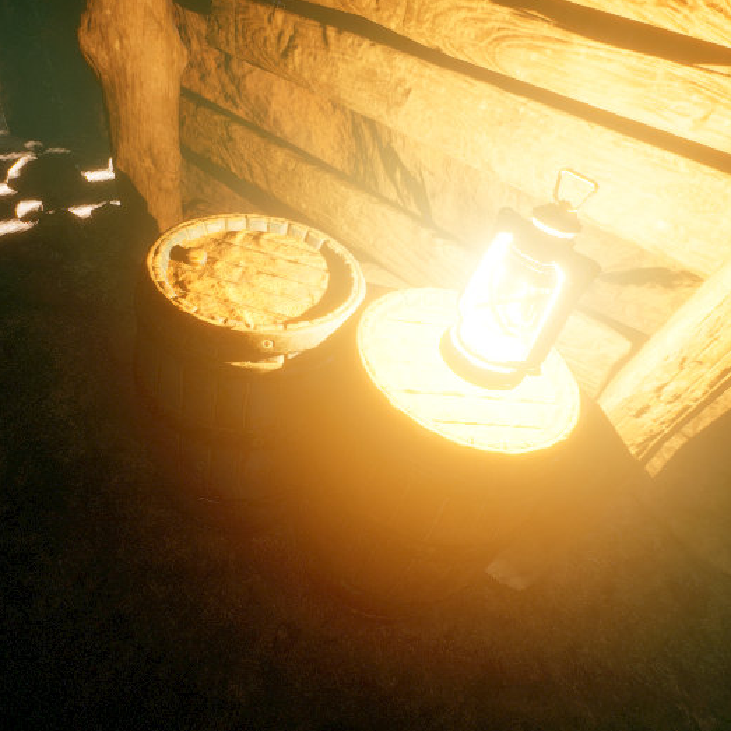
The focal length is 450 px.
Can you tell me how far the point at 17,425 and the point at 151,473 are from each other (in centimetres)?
55

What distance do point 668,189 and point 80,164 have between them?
3890 millimetres

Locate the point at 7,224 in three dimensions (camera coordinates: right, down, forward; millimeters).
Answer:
(-2220, -880, 2662)

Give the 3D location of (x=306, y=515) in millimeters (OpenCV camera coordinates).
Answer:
(-180, 448, 1381)

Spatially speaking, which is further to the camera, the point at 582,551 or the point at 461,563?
the point at 582,551

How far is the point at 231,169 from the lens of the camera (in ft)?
7.44

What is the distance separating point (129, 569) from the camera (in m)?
1.54

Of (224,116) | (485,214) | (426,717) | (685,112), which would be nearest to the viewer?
(685,112)

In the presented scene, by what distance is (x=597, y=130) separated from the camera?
1259 millimetres

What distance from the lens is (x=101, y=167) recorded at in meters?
3.40

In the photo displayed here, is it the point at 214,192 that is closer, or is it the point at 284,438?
the point at 284,438

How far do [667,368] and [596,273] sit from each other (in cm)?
45

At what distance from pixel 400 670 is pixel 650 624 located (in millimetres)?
1113

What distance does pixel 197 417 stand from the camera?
119 centimetres

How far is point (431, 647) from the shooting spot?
5.65 ft

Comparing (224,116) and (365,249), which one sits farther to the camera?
(224,116)

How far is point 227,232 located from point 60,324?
129 cm

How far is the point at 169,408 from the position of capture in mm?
1199

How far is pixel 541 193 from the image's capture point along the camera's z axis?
1.43 metres

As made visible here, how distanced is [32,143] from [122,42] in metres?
1.98

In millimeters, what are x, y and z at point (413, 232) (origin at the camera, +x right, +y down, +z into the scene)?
(188, -535, 1762)

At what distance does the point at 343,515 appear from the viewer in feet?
3.86

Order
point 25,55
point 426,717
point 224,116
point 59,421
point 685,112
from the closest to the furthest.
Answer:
point 685,112, point 426,717, point 59,421, point 224,116, point 25,55
